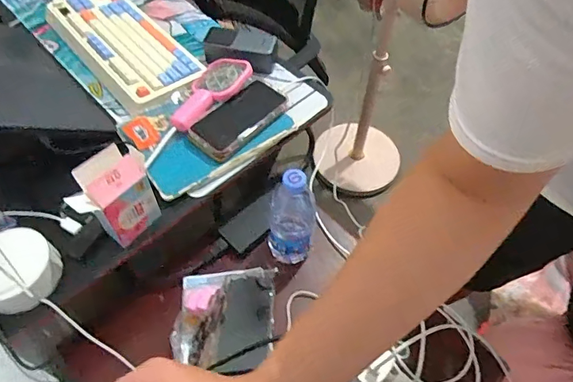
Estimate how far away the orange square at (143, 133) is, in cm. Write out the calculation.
Opposite edges: (130, 120), (152, 149)
Real span ≈ 5.6 cm
Span in the image = √((152 − 130)² + (149 − 120)²) = 36 px
Focal length ≈ 430 px
Depth = focal length × real span / span in the image = 430 × 5.6 / 36 = 66.9 cm
